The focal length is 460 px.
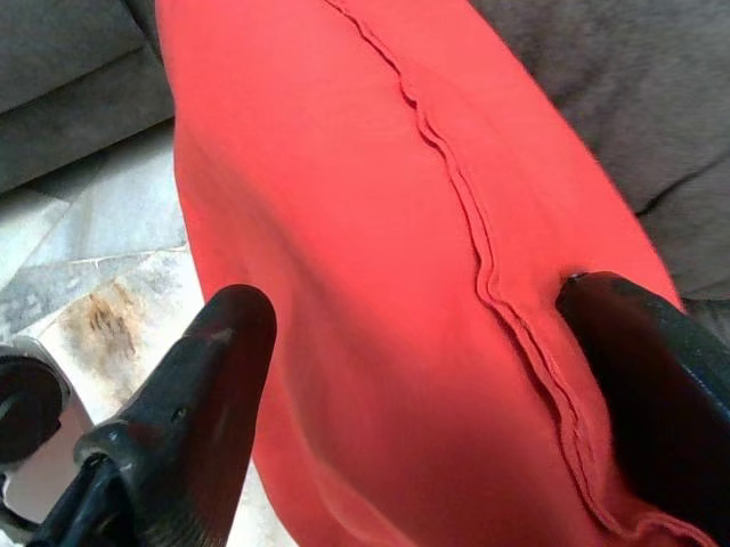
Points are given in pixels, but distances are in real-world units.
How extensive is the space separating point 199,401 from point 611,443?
65 millimetres

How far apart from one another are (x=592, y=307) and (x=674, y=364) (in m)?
0.017

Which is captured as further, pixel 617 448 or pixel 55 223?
pixel 55 223

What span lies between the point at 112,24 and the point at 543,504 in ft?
2.509

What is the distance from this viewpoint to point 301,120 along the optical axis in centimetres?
10.8

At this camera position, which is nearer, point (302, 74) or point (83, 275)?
point (302, 74)

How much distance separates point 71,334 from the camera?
733mm

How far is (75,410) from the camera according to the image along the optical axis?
383 mm

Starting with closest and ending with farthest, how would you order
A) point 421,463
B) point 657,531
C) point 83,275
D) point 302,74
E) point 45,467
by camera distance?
point 657,531
point 421,463
point 302,74
point 45,467
point 83,275

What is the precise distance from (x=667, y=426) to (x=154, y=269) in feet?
2.600

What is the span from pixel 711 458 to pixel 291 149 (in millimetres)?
96

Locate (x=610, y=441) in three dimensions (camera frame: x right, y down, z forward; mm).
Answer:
(40, 28, 74)

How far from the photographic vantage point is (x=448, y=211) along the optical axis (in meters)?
0.087

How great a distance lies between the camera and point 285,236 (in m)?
0.113

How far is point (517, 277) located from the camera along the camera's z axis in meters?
0.085

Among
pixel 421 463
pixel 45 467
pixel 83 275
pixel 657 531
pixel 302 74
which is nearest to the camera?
pixel 657 531

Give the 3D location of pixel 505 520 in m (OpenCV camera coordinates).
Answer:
(0.023, 0.040, 0.073)

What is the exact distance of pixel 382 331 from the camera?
8.5cm

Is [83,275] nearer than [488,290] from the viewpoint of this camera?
No

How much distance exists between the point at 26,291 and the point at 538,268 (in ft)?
3.058

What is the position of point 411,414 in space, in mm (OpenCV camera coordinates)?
(9, 27, 85)

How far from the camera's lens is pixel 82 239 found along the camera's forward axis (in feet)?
2.695

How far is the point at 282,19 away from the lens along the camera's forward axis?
0.117 metres
